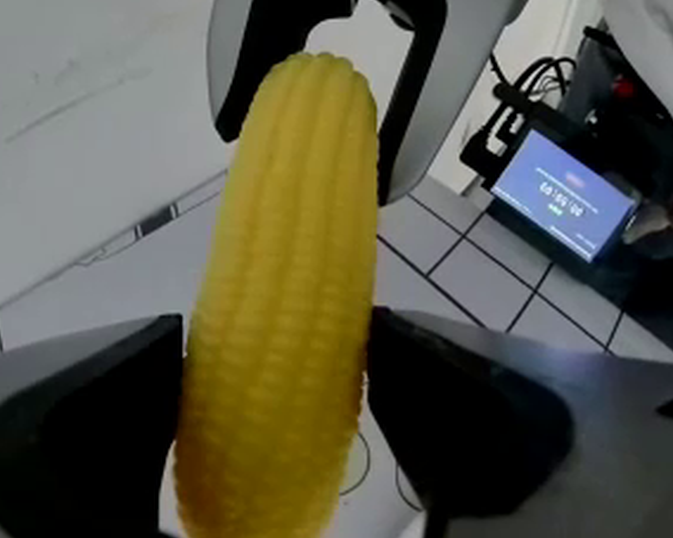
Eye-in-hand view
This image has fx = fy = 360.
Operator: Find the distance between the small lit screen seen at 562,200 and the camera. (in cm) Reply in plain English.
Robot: About 27.0 centimeters from the camera.
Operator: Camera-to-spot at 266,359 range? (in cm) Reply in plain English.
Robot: It's about 8.0 centimeters away.
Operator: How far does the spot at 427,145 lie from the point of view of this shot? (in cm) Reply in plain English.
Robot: 11.5 centimeters.
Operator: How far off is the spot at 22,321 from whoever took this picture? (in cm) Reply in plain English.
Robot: 22.9 centimeters from the camera.
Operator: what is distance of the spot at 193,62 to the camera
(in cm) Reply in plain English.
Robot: Roughly 21.0 centimeters from the viewpoint.
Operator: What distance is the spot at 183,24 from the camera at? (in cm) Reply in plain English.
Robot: Depth: 18.3 centimeters.
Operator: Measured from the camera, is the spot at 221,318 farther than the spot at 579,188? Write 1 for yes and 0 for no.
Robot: 0
